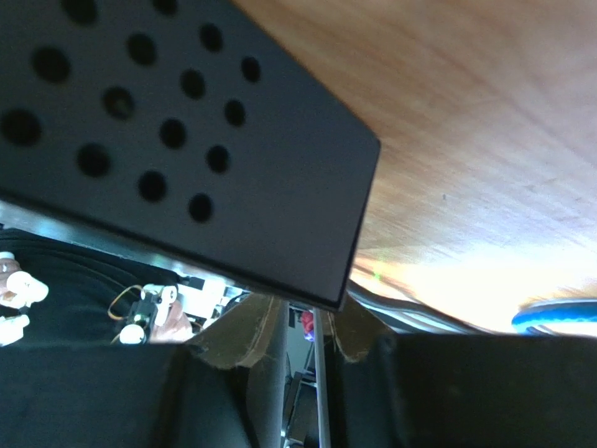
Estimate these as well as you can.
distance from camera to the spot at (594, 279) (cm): 9.5
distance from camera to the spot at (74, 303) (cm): 79.3
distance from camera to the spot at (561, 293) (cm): 11.7
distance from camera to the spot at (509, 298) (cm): 14.7
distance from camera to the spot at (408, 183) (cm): 7.3
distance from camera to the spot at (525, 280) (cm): 11.5
